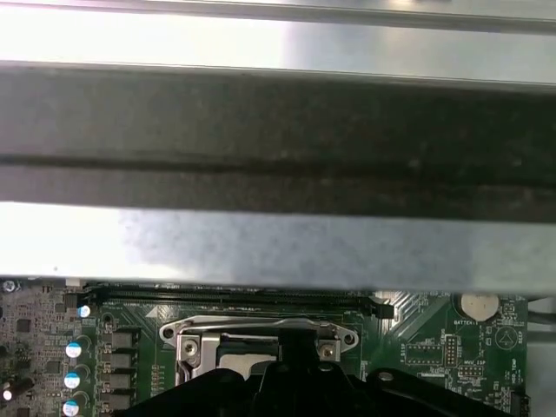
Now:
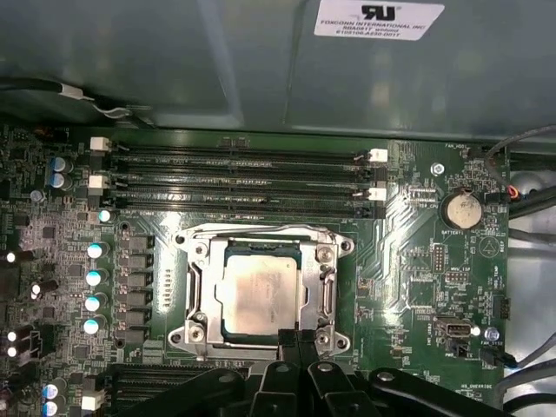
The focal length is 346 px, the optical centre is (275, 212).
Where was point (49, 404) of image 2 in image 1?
out of view
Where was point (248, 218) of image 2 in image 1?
[242, 309]
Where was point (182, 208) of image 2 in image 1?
[170, 299]
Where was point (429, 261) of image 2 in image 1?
[440, 354]
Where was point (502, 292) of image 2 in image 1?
[521, 387]
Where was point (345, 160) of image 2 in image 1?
hidden
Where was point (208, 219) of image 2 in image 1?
[199, 310]
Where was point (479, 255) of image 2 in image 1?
[496, 347]
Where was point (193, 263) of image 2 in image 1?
[182, 362]
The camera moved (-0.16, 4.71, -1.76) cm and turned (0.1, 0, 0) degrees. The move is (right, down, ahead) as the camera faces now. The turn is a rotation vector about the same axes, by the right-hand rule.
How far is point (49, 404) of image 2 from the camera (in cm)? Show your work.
Match in image 1: out of view, so can't triangulate
Estimated depth ≈ 18.3 cm
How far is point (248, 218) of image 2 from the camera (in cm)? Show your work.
Match in image 1: (242, 309)
Lens distortion: small
With the camera's turn undone = (242, 309) rotated by (-0.1, 0, 0) degrees = (242, 310)
Disparity in y = 310 − 218 = 92 px
Pixels from centre = 310 − 212 = 98 px
Depth = (focal length × move down − pixels from centre × move ahead) / disparity = (346 × 4.71 − 98 × (-1.76)) / 92 = (1629.66 − (-172.48)) / 92 = 1802.14 / 92 = 19.6 cm
